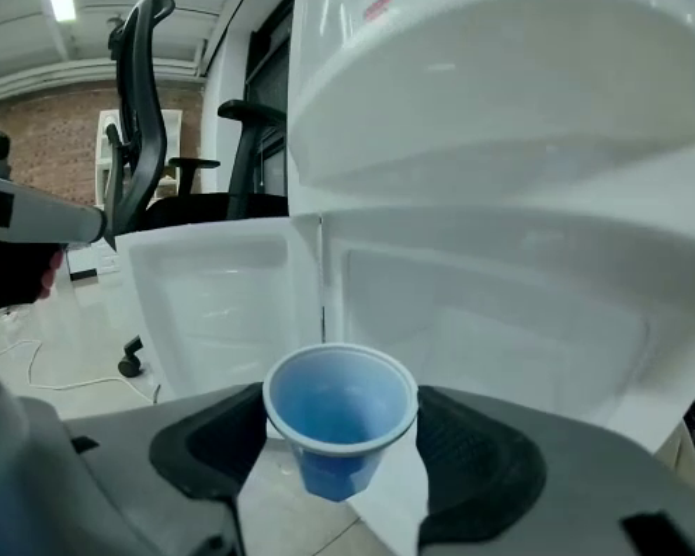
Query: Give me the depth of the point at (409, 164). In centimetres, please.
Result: 8 centimetres
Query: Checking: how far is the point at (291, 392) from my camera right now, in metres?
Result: 0.09 metres
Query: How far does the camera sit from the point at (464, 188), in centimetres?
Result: 6 centimetres
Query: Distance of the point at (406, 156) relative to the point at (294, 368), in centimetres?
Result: 11 centimetres
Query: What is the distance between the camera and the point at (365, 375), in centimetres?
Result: 10 centimetres
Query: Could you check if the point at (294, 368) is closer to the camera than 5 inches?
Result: yes
